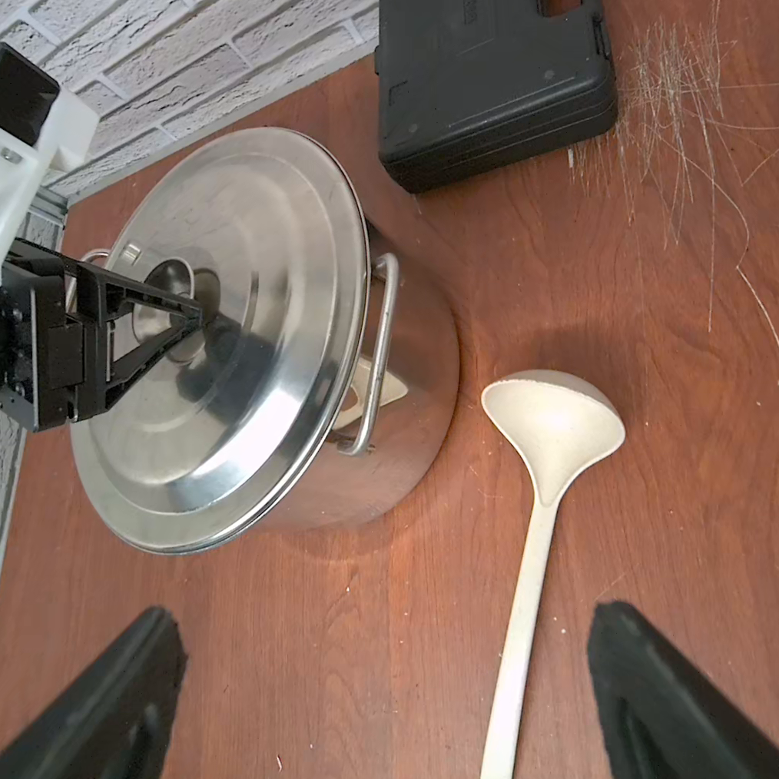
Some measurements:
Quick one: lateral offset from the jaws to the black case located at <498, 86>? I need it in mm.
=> 79 mm right.
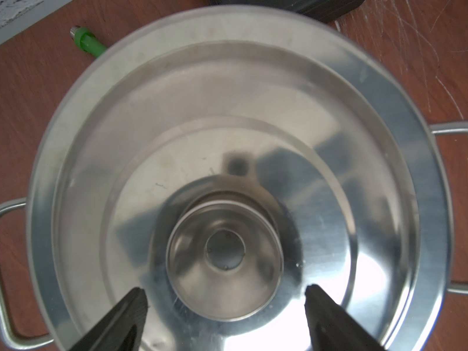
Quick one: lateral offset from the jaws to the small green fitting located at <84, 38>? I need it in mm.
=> 198 mm left.
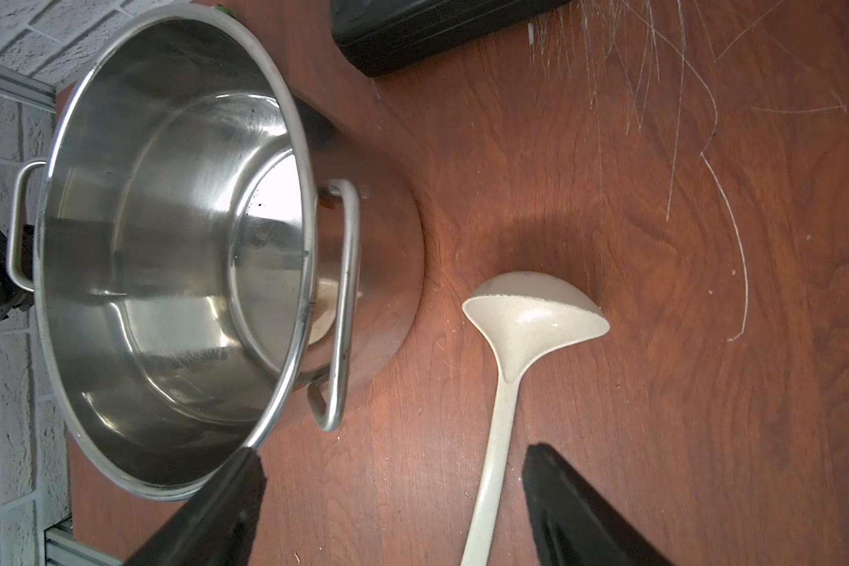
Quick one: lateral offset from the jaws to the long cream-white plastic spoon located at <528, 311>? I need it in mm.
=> 84 mm right.
